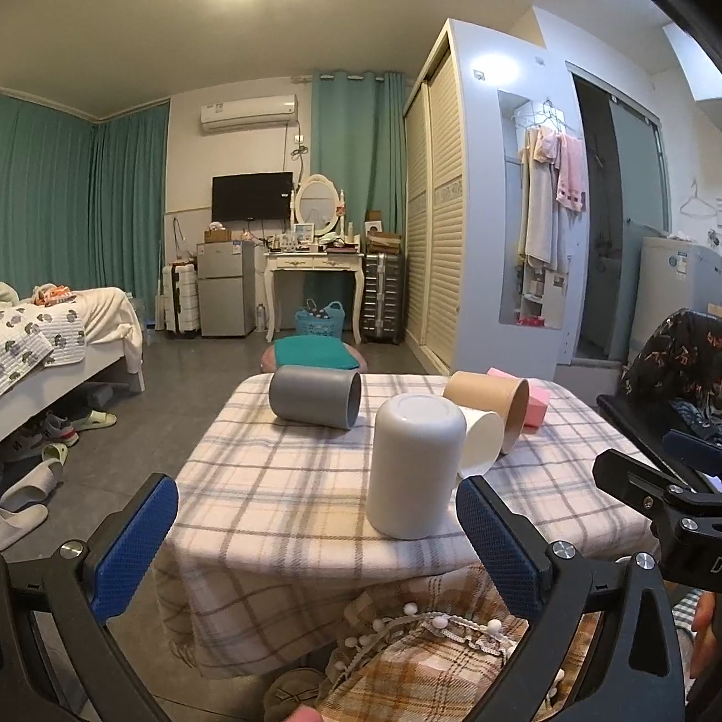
After the wrist spins the camera 180 degrees about its viewing axis, where does the white paper cup seen at (484, 440) appear, left or right?
A) left
B) right
A
If a divider is placed between the grey cup seen at (307, 394) and the white paper cup seen at (484, 440), on which side of it in the image does the white paper cup seen at (484, 440) end up, left or right?
A) right
B) left
A
Which way, right or left, is the wrong direction to pan the camera to centre the brown paper cup seen at (499, 394)?
A) right
B) left
B
Exchanging the brown paper cup seen at (499, 394) with the grey cup seen at (307, 394), does the grey cup seen at (307, 394) travel toward the image's right or left side?
A) right
B) left
A
